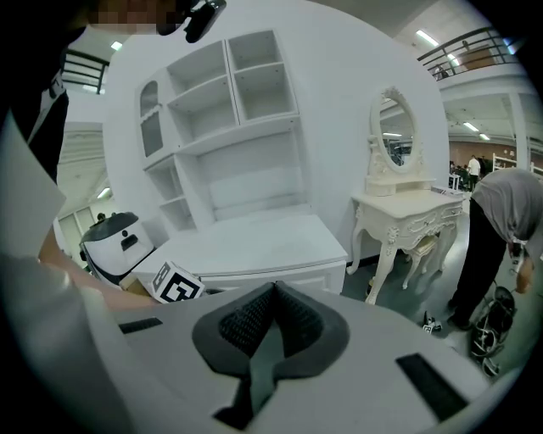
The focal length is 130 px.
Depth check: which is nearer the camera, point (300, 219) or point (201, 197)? point (300, 219)
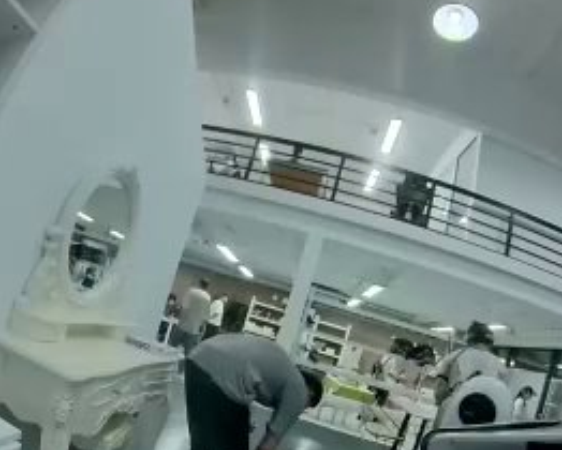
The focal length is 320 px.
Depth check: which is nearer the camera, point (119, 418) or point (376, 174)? point (119, 418)
